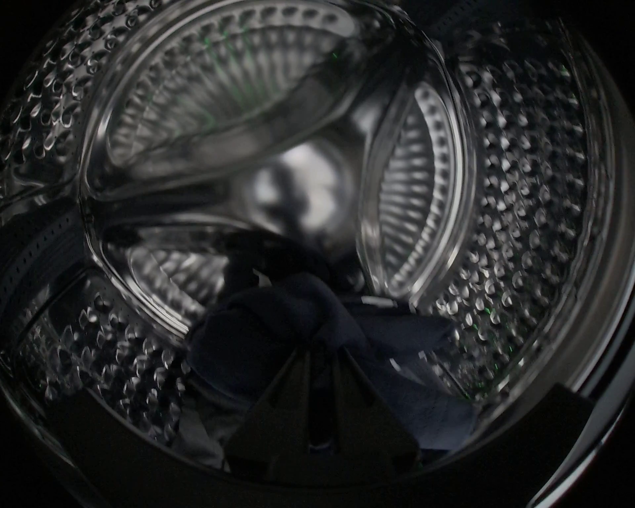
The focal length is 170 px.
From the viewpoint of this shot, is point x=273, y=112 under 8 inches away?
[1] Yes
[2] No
[1]

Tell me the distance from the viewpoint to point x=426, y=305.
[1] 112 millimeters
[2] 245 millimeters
[2]

